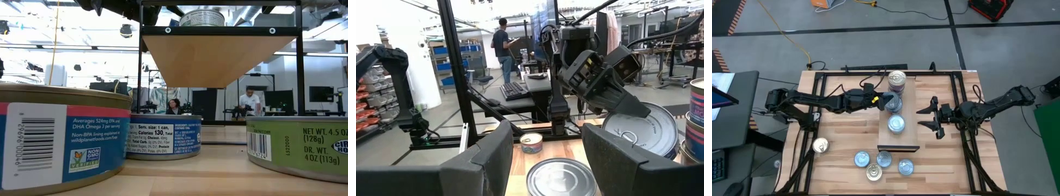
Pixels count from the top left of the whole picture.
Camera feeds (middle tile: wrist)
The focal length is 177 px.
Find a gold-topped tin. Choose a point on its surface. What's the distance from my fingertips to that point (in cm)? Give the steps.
Where the fingertips would meet: pixel (549, 128), depth ≈ 10.9 cm
Gold-topped tin: pixel (531, 143), depth ≈ 64.4 cm
Ahead = object depth − fingertip depth = 64.4 − 10.9 = 53.5 cm
Right of the fingertips ≈ -1.4 cm
Down from the fingertips ≈ 14.3 cm
Straight-line distance = √(ahead² + right² + down²) = √(53.5² + (-1.4)² + 14.3²) = 55.4 cm
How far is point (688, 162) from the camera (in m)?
0.21
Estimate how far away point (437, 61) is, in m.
4.71
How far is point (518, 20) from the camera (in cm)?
479.8
